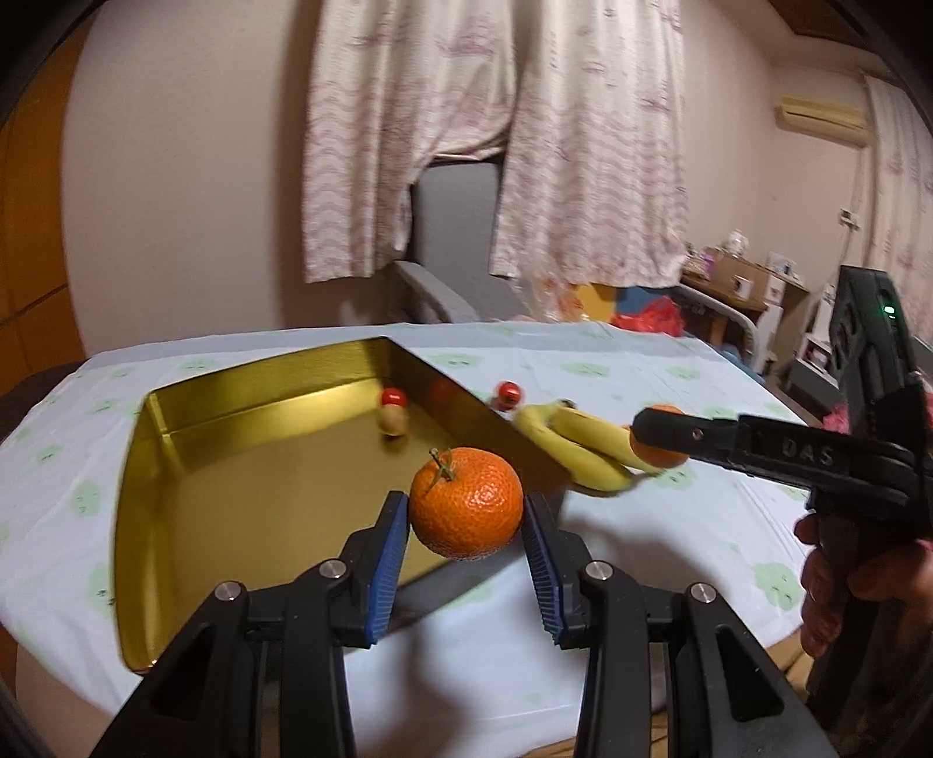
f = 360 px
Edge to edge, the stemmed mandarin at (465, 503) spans 3.6 cm.
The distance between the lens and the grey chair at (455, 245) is 102.2 cm.
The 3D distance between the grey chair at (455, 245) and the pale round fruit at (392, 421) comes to 87.6 cm.
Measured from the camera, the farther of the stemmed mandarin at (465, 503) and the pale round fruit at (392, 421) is the pale round fruit.
